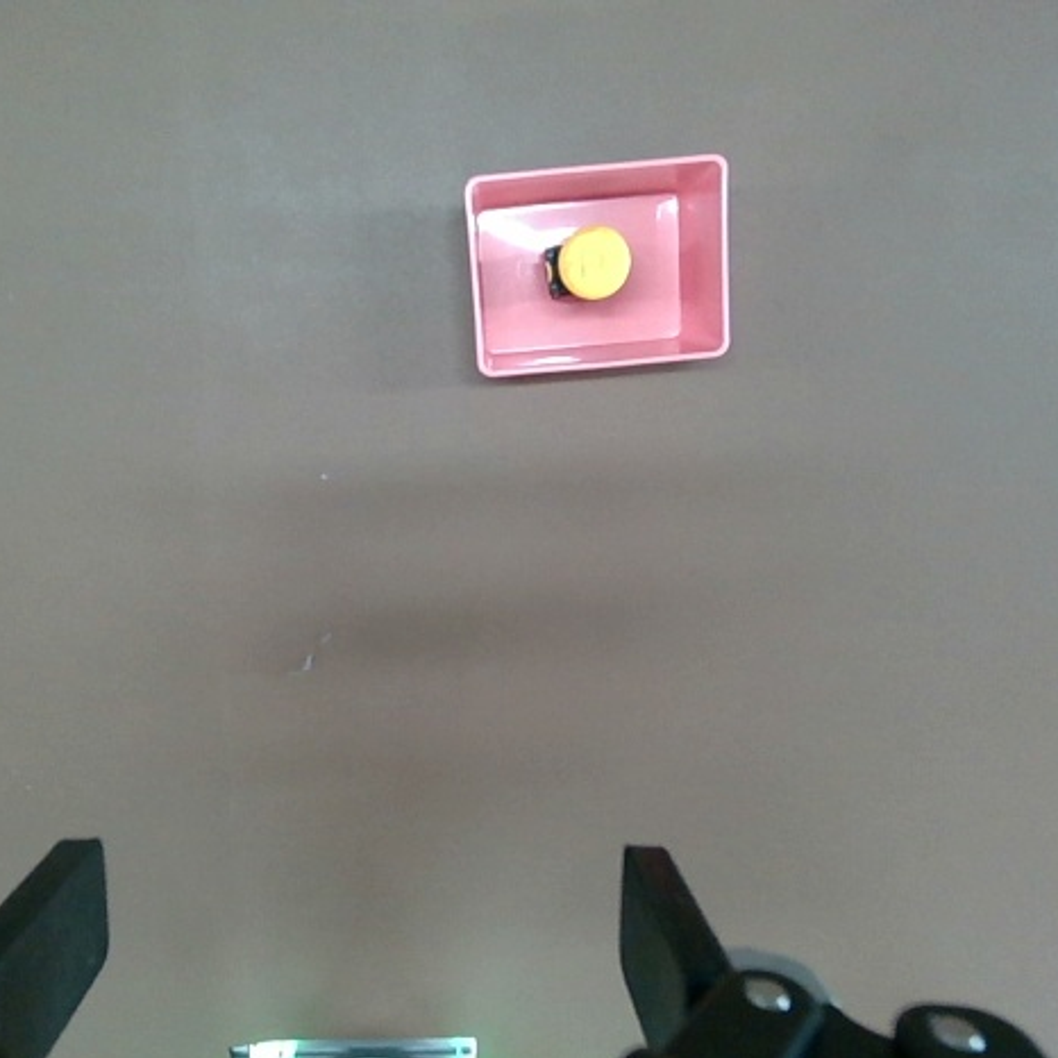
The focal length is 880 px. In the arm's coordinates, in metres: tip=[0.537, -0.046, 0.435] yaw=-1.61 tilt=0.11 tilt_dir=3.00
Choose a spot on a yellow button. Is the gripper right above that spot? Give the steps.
Yellow button: at (593, 262)
Spot straight below the gripper: (414, 493)
Offset right in the image ≈ 0.102 m
Offset up in the image ≈ 0.140 m
Image right, in the arm's axes = (cos(yaw), sin(yaw)) = (cos(-1.61), sin(-1.61)) = (-0.039, -0.999)
Image up, in the arm's axes = (-sin(yaw), cos(yaw)) = (0.999, -0.039)
Move = offset right · image right + offset up · image up = 0.102 · (-0.039, -0.999) + 0.140 · (0.999, -0.039) = (0.136, -0.107) m
Goal = tip + move = (0.537, -0.046) + (0.136, -0.107) = (0.673, -0.153) m
Length of the move = √(0.136² + (-0.107)²) = 0.173 m
Lined up (within 0.02 m)? 0.173 ≥ 0.02, so no
